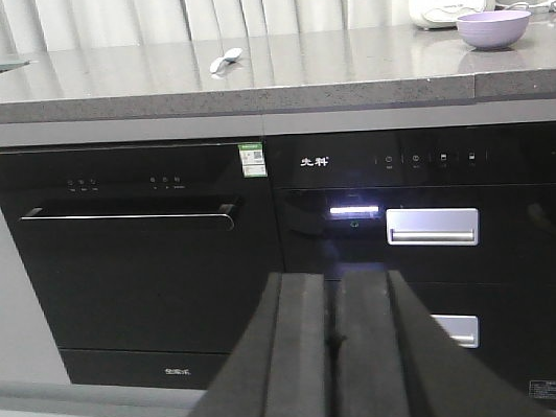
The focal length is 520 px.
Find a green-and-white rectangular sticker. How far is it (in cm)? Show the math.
Position in the image: (252, 160)
Opposite edges: (250, 143), (255, 177)
Apparent size = √((255 − 250)² + (177 − 143)²) = 34 px
True size ≈ 6.6 cm
Depth = focal length × true size ÷ apparent size = 520 × 6.6 ÷ 34 = 100.9 cm
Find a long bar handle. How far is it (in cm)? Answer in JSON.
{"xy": [135, 216], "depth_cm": 100.1}
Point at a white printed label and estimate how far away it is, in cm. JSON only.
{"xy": [551, 391], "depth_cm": 105.5}
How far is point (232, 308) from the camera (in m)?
1.100
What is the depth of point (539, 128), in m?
0.847
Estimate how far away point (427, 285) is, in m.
1.002
